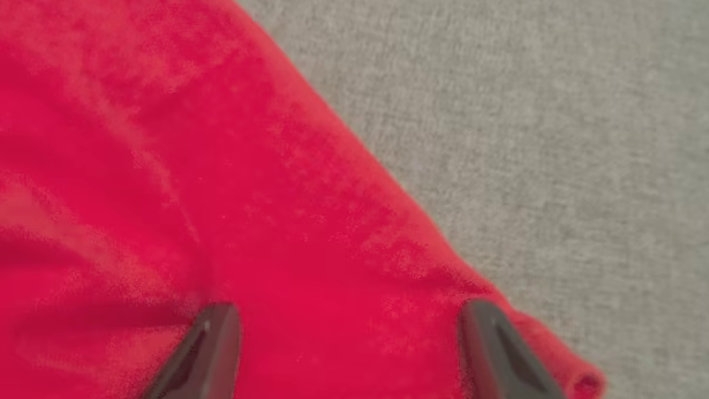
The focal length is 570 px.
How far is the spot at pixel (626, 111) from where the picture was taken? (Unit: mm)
About 114 mm
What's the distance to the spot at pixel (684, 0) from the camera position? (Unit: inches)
About 5.5 in
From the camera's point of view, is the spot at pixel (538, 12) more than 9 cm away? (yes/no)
Yes
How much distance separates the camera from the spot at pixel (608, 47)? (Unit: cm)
About 12.5 cm
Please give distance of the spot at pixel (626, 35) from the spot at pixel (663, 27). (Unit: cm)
About 1.1 cm
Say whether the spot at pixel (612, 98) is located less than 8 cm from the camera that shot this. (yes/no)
No
